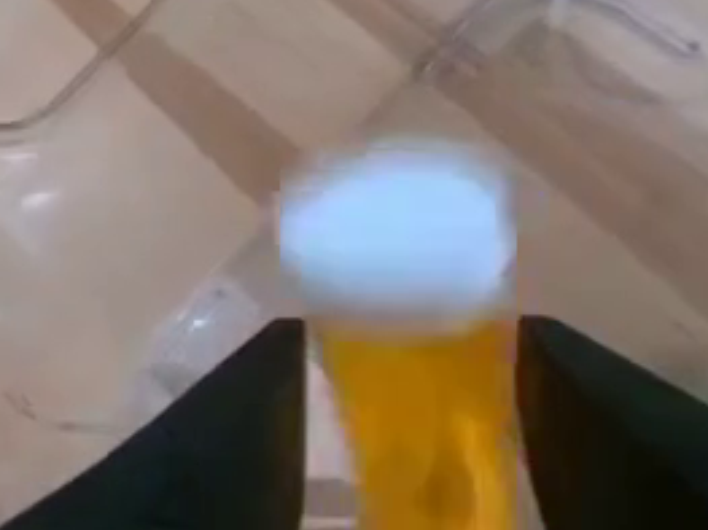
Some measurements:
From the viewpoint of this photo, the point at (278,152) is 185 millimeters away.
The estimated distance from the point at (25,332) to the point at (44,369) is 10 millimeters.
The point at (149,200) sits 189 millimeters from the camera.
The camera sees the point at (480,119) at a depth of 179 millimeters.
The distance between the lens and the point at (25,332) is 188 millimeters.
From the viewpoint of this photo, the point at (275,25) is 191 millimeters away.
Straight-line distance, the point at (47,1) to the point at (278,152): 72 millimeters.
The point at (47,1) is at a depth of 204 millimeters.
